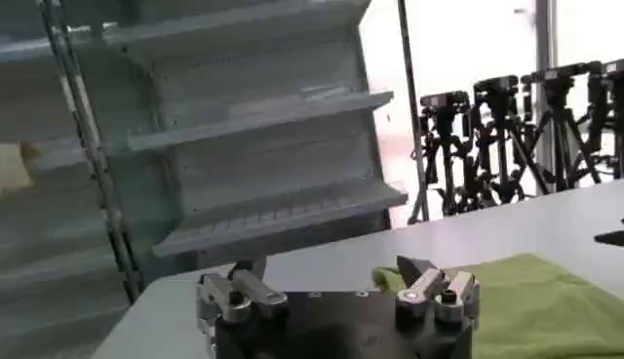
Could you work out the distance between the spot at (153,267) and the spot at (280,50)?
Options: 100 cm | 182 cm | 55 cm
-> 100 cm
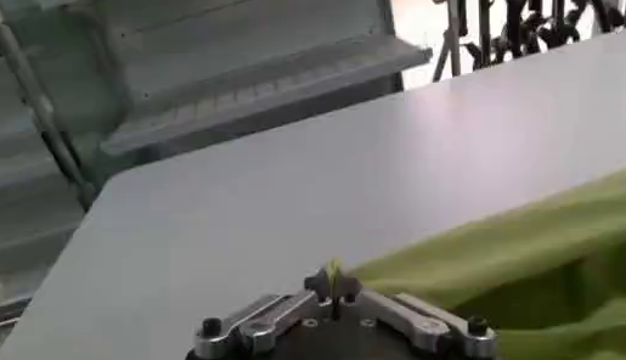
Could you work out the distance between the spot at (608,201) and the spot at (513,101)?
Options: 33 cm | 16 cm | 144 cm | 69 cm
-> 33 cm
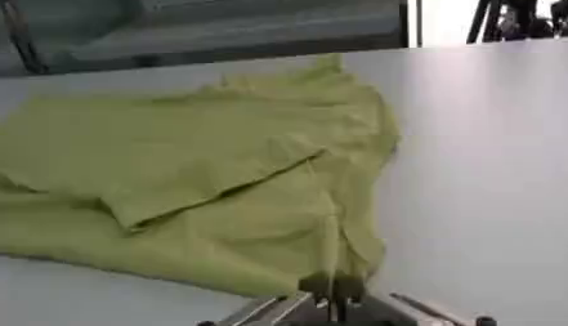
Could you work out the distance between the spot at (265,5) and the spot at (85,204)?
Options: 103 cm | 53 cm
-> 103 cm
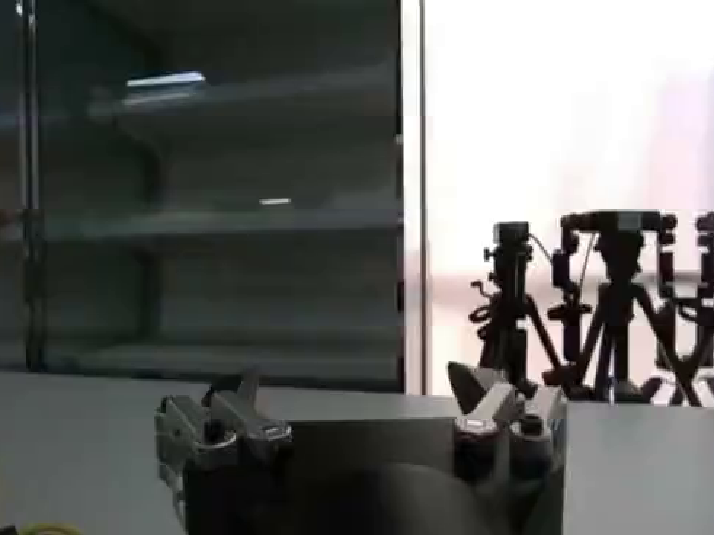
Could you work out the distance between the spot at (47,252) and the spot at (626,369)?
Options: 150 cm | 805 cm | 263 cm | 460 cm
-> 150 cm
